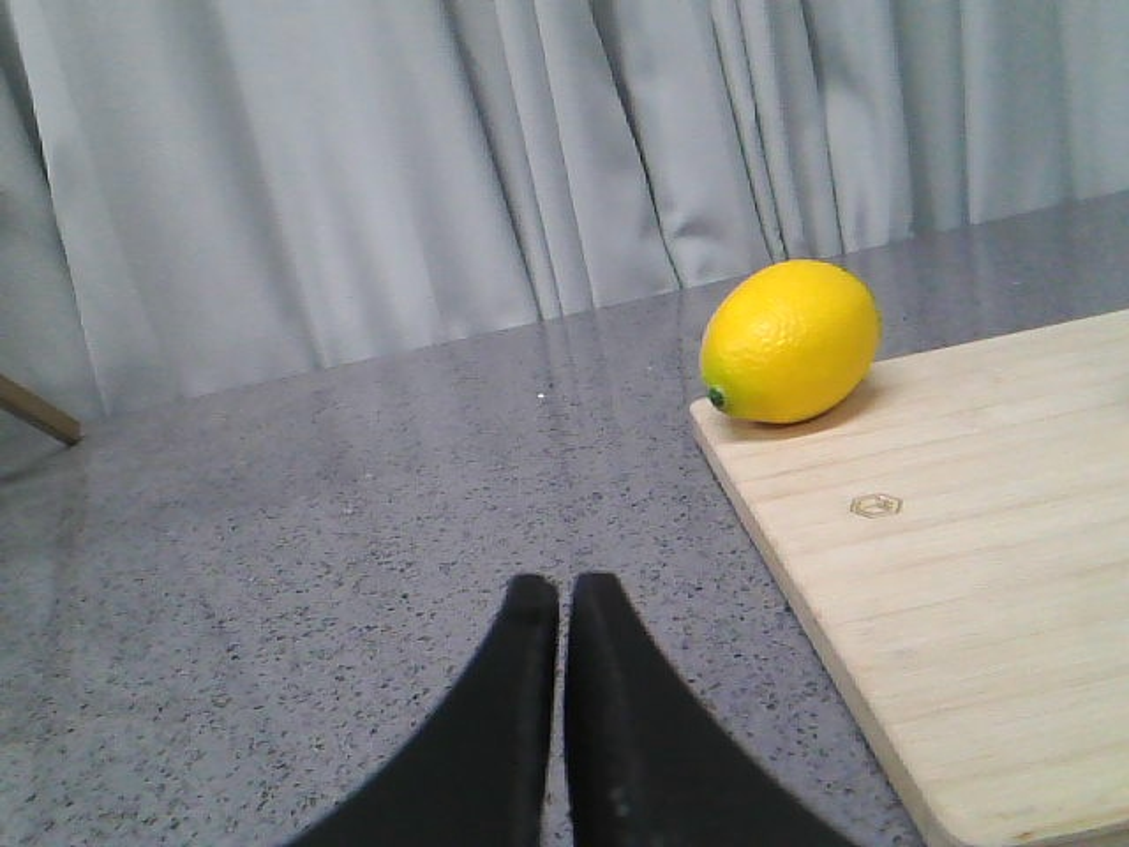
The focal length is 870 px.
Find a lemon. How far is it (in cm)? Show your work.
Location: (789, 343)
Endpoints: (702, 341), (877, 341)
Size in pixels = 877 - 702 = 175 px
Real size: about 7.4 cm
Distance = focal length * real size / size in pixels = 870 * 7.4 / 175 = 36.8 cm
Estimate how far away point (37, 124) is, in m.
0.653
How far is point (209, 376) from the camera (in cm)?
73.2
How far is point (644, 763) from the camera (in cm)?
7.3
